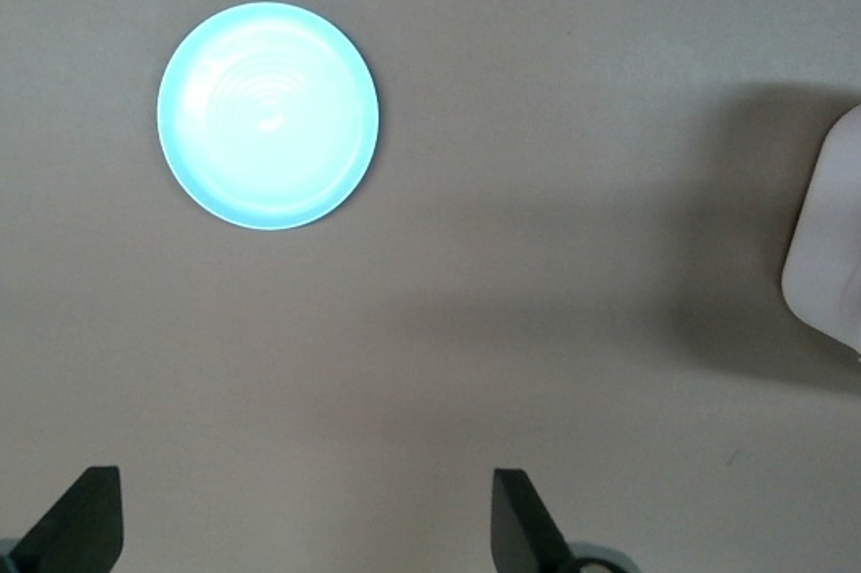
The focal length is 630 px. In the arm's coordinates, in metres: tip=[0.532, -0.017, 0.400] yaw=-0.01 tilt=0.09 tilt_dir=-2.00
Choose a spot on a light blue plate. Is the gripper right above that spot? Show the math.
Light blue plate: pixel (267, 101)
Spot straight below the gripper: (352, 257)
Gap right in the image ~ -0.069 m
Gap up in the image ~ 0.138 m
Image right, in the arm's axes = (cos(yaw), sin(yaw)) = (cos(-0.01), sin(-0.01)) = (1.000, -0.010)
Image up, in the arm's axes = (-sin(yaw), cos(yaw)) = (0.010, 1.000)
Move = gap right * image right + gap up * image up = -0.069 * (1.000, -0.010) + 0.138 * (0.010, 1.000) = (-0.068, 0.139) m
New position = tip + move = (0.532, -0.017) + (-0.068, 0.139) = (0.464, 0.122) m
Length of the move = sqrt((-0.068)**2 + 0.139**2) = 0.155 m
Lined up (within 0.02 m)? 0.155 >= 0.02, so no
